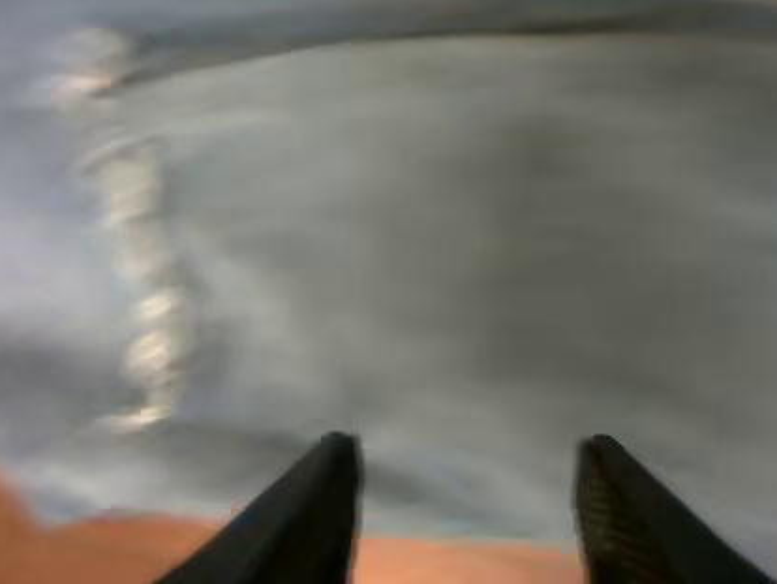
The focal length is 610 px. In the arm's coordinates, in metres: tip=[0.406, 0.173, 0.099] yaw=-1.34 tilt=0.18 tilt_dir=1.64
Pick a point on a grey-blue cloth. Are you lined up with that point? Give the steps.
Grey-blue cloth: pixel (528, 228)
Going straight down, the gripper lands at: (525, 226)
Offset right in the image ≈ 0.001 m
Offset up in the image ≈ 0.000 m
Image right, in the arm's axes = (cos(yaw), sin(yaw)) = (cos(-1.34), sin(-1.34)) = (0.229, -0.973)
Image up, in the arm's axes = (-sin(yaw), cos(yaw)) = (0.973, 0.229)
Move = offset right · image right + offset up · image up = 0.001 · (0.229, -0.973) + 0.000 · (0.973, 0.229) = (0.000, -0.001) m
Target = tip + move = (0.406, 0.173) + (0.000, -0.001) = (0.406, 0.172) m
Length of the move = √(0.000² + (-0.001)²) = 0.001 m
Lined up (within 0.02 m)? 0.001 < 0.02, so yes
